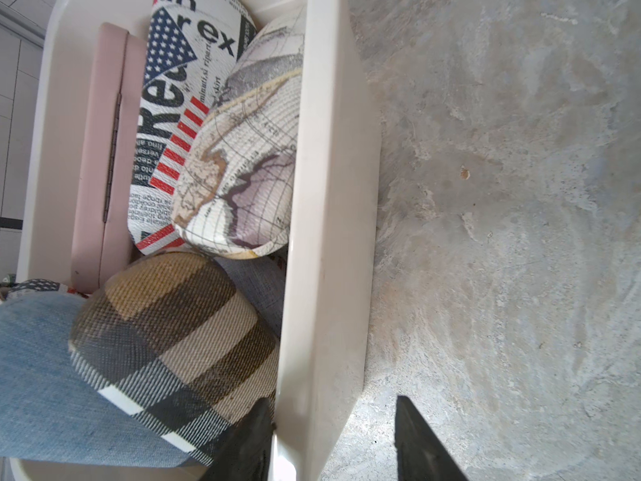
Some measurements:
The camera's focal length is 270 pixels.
> Which object has the greater depth, the surface at (57,22) or the surface at (184,408)?
The surface at (57,22).
> Tell me how far into the scene the surface at (80,27) sits, measured from the camera. Answer in millimeters. No need to be exact.
223 mm.
> Please compare the surface at (170,406) and the surface at (515,301) and say which is nearer to the camera.
The surface at (170,406).
> Where along the depth axis is the surface at (603,412), counting from the camera (millimeters)? No need to be exact.
179 mm.
> How far apart, point to point, are the surface at (515,301) and the surface at (80,27) (millimeters)? No need to be exact.
396 mm.
> I want to know how far the surface at (552,438) is from the camera. Answer in millimeters. No need to be exact.
189 mm.
> The surface at (57,22) to the surface at (603,412), how far (millimeters)? No need to be exact.
478 mm.
